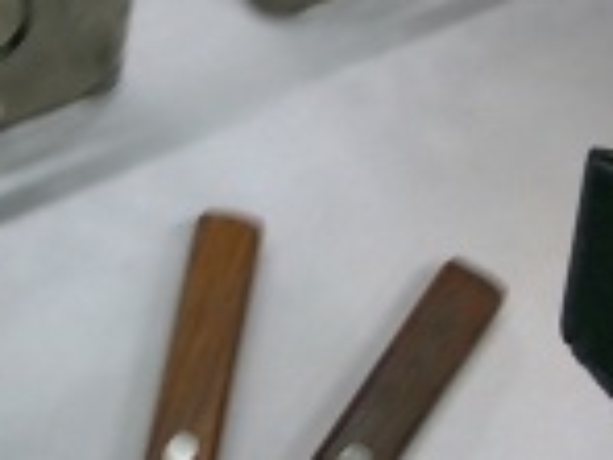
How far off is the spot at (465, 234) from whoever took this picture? 24.6 cm
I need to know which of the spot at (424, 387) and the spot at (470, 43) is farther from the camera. The spot at (470, 43)
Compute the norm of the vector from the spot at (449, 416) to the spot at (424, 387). 1.3 cm
